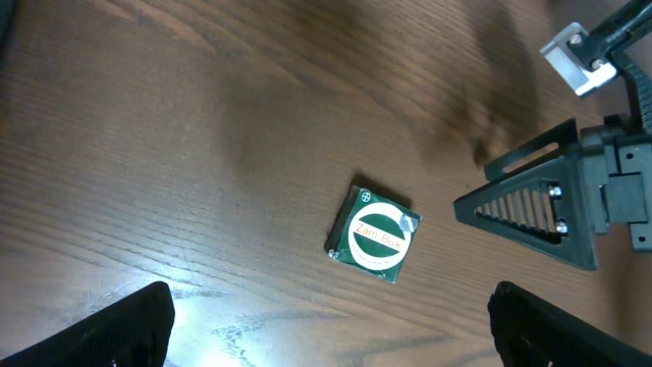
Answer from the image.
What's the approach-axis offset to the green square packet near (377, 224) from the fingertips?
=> 6.2 inches
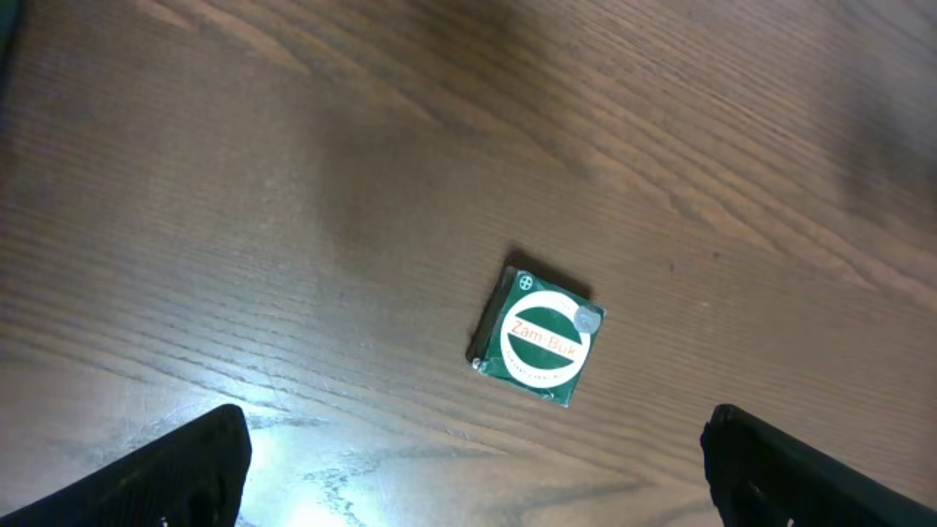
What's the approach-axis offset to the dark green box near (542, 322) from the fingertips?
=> 6.2 inches
